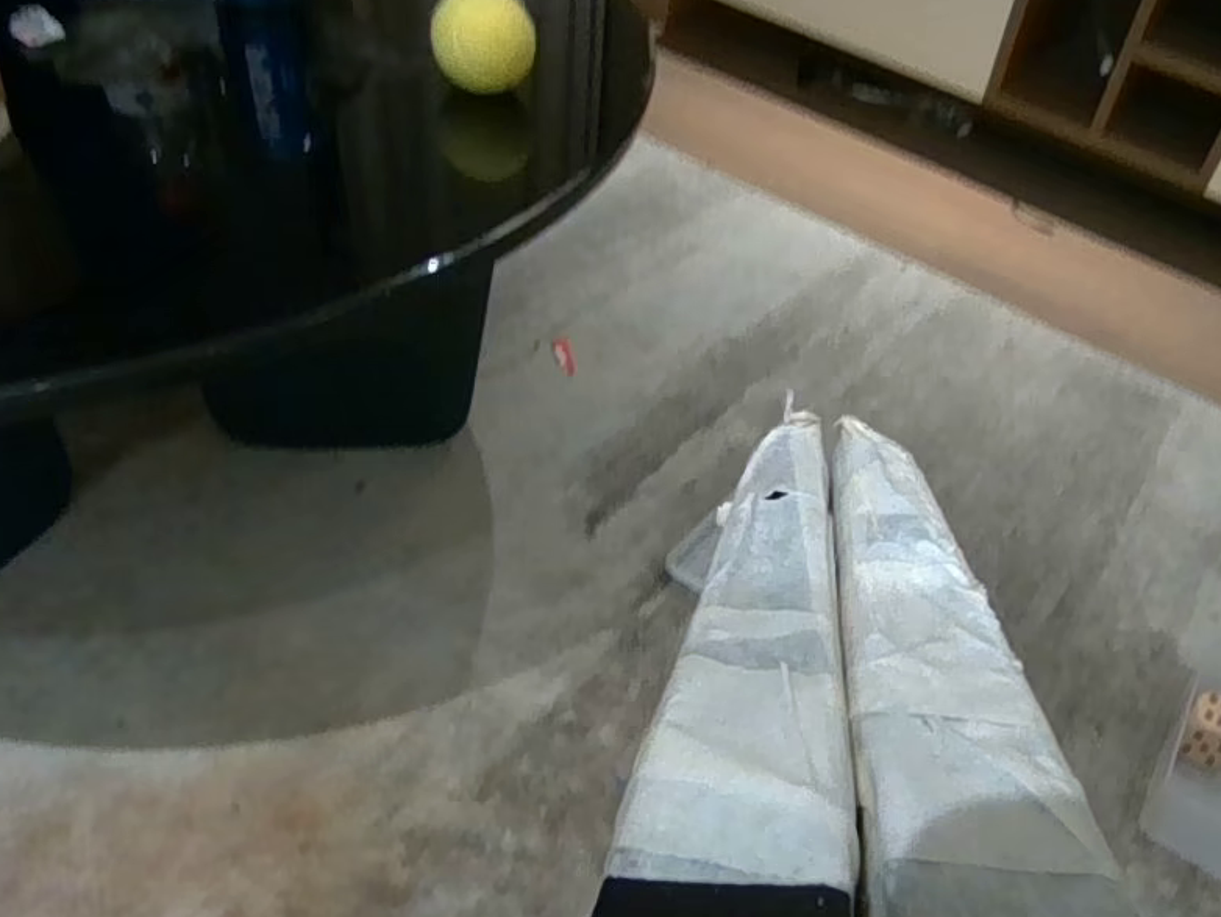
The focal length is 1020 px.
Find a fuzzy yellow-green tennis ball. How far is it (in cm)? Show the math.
Location: (481, 22)
Edges: (431, 36), (534, 36)
Size in pixels = 534 - 431 = 103 px
Actual size ≈ 6.7 cm
Distance = focal length * actual size / size in pixels = 1020 * 6.7 / 103 = 66.3 cm
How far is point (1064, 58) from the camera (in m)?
1.772
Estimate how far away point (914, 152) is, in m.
1.712
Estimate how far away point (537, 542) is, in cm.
99.4
